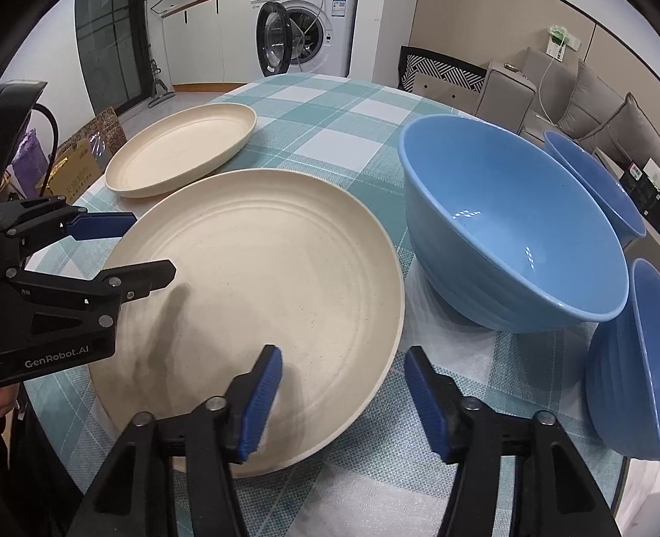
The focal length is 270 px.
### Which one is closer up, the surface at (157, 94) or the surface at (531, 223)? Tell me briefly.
The closer one is the surface at (531, 223).

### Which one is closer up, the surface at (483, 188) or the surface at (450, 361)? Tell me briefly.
The closer one is the surface at (450, 361).

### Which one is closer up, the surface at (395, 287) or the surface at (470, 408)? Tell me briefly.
The closer one is the surface at (470, 408).

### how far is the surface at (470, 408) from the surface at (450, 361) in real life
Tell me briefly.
Approximately 3.4 inches.

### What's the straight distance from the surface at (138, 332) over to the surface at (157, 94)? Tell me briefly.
The distance is about 104.1 inches.

